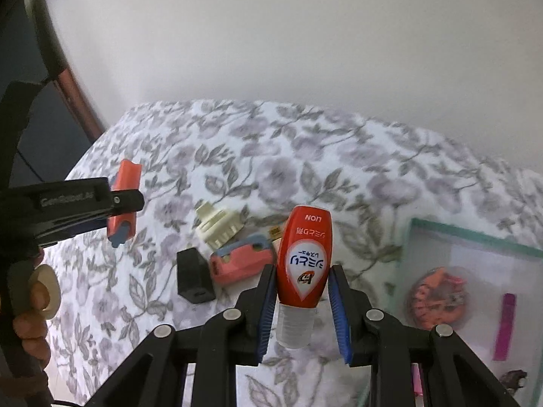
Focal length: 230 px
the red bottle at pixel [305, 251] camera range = 11 centimeters.
